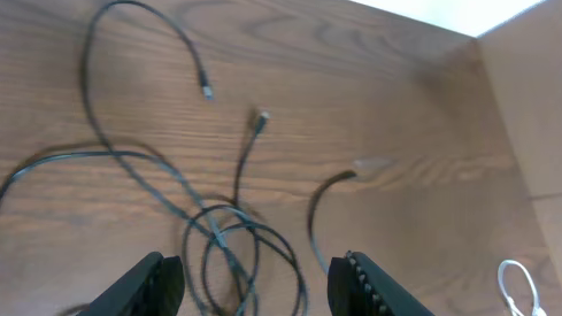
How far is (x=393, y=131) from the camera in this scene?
0.648 m

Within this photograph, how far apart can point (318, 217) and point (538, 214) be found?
0.638 meters

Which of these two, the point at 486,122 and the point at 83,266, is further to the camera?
the point at 486,122

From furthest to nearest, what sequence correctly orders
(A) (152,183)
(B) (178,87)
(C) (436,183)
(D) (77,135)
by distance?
1. (C) (436,183)
2. (B) (178,87)
3. (A) (152,183)
4. (D) (77,135)

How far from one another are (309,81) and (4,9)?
385 mm

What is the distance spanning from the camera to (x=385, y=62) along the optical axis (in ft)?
2.271

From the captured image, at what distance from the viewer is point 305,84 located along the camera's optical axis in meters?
0.554

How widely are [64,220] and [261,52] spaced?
0.328 metres

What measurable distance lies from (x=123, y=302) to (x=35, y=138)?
330 millimetres

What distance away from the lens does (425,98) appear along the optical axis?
0.739 m

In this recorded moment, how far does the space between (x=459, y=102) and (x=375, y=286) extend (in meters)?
0.828

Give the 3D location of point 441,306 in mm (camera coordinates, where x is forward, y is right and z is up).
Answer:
(596, 246, -227)

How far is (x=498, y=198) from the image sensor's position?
791mm

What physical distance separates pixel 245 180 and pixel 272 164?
0.049 metres

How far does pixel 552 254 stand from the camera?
2.792 ft

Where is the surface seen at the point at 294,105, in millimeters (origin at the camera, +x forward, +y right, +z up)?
(531, 19, 75)

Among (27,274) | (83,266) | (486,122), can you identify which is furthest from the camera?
(486,122)

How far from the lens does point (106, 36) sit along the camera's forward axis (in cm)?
39.3

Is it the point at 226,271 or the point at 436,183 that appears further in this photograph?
the point at 436,183

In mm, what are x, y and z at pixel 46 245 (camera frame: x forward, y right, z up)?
(314, -204, -76)

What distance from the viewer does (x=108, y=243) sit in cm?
34.4

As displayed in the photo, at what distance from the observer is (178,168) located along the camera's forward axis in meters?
0.404

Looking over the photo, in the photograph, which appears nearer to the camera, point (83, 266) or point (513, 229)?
point (83, 266)
